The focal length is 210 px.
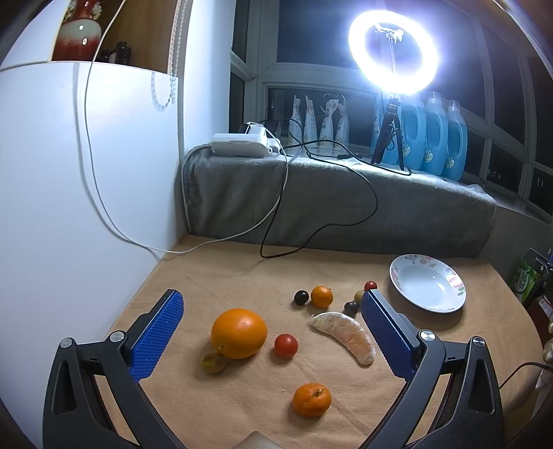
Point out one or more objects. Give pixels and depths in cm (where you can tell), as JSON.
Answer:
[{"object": "red cherry tomato", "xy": [286, 344], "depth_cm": 23.4}, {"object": "white floral plate", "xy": [428, 288], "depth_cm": 32.5}, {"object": "white cabinet", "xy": [69, 193]}, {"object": "grey-covered ledge", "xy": [332, 204], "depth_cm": 42.1}, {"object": "ring light", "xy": [393, 57]}, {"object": "peeled citrus segment", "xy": [346, 330], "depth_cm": 25.7}]

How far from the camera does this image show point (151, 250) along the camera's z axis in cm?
36.5

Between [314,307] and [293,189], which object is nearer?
[314,307]

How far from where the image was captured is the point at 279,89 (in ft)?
3.181

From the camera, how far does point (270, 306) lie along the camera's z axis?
320mm

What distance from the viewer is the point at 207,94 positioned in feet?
1.534

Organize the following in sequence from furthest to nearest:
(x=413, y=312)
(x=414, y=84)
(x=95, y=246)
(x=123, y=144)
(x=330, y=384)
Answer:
(x=414, y=84)
(x=413, y=312)
(x=123, y=144)
(x=95, y=246)
(x=330, y=384)

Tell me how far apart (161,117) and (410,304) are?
578 mm

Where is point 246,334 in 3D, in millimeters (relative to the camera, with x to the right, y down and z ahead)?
(-29, 119, 219)

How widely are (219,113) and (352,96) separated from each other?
747 millimetres

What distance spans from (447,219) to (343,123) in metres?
0.591

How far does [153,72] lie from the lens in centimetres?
26.1

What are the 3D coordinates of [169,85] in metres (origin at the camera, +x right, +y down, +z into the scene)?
(-0.206, -0.290, 0.319)

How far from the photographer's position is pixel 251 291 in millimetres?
348

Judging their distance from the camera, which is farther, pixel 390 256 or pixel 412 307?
pixel 390 256

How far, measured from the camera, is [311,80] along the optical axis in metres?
0.898

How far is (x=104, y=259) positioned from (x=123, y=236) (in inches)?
2.12

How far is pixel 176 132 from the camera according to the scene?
1.288ft
